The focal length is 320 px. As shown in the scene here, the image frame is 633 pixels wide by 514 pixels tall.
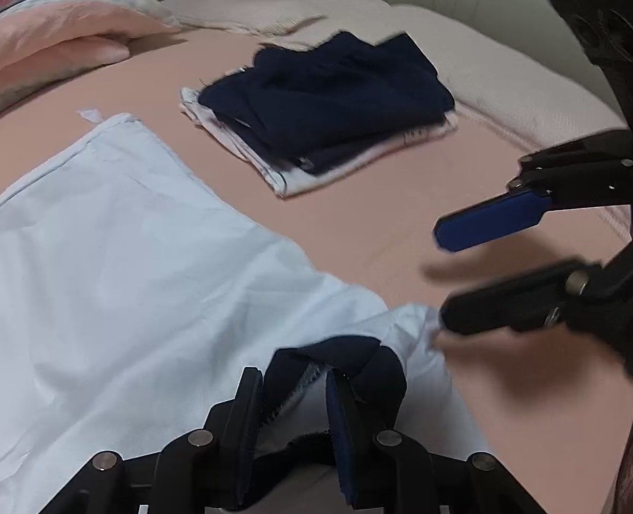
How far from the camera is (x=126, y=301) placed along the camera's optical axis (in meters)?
0.14

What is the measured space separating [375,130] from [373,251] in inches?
4.12

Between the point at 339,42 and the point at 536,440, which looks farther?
the point at 339,42

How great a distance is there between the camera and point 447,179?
0.25m

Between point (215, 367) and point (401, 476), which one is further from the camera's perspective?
point (215, 367)

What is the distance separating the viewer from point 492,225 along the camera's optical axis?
14.9 centimetres

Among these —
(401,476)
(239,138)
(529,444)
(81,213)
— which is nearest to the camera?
(401,476)

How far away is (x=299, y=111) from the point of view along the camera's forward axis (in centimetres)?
19.9

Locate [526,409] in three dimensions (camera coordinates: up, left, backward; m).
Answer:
(-0.079, -0.119, -0.135)

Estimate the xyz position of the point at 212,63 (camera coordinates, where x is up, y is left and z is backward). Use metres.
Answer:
(0.270, 0.134, -0.366)

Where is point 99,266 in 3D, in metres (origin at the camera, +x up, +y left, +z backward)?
(-0.002, 0.123, -0.152)

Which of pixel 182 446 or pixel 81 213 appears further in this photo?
pixel 81 213

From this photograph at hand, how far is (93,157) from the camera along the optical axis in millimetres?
212

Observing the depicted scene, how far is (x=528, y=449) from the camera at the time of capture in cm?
12.1

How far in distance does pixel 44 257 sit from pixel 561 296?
26.5cm

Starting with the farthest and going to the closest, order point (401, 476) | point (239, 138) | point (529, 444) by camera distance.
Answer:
point (239, 138) → point (529, 444) → point (401, 476)

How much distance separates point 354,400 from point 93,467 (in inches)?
3.14

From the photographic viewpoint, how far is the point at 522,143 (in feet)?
1.04

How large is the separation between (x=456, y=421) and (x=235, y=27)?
0.69m

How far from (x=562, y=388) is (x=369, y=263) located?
150 millimetres

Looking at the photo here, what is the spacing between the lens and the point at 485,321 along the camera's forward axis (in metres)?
0.11

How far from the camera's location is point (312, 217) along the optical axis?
0.20 metres

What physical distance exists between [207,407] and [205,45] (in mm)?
536
